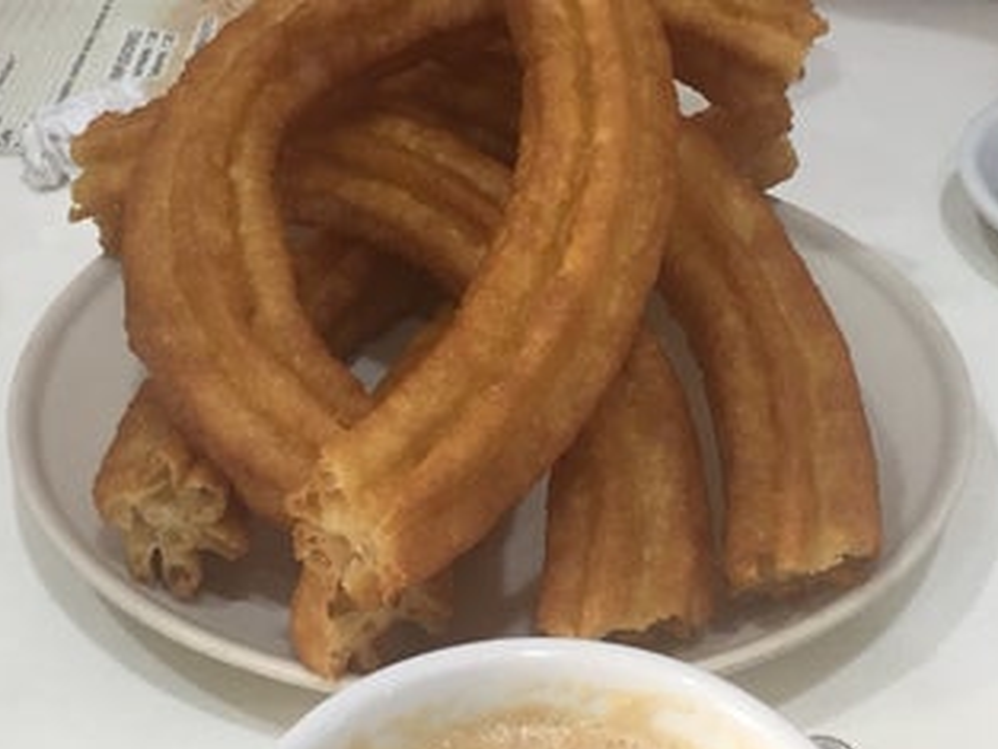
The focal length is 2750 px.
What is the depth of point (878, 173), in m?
0.837
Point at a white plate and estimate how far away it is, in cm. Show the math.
Location: (250, 610)
Edges: (30, 495), (967, 447)
Size in the image = √((967 - 30)² + (495 - 447)²) = 938 px
Actual size ≈ 22.7 cm
Depth = focal length × actual size / size in the image = 2750 × 22.7 / 938 = 66.6 cm
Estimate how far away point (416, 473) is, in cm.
58.5
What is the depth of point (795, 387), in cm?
64.8
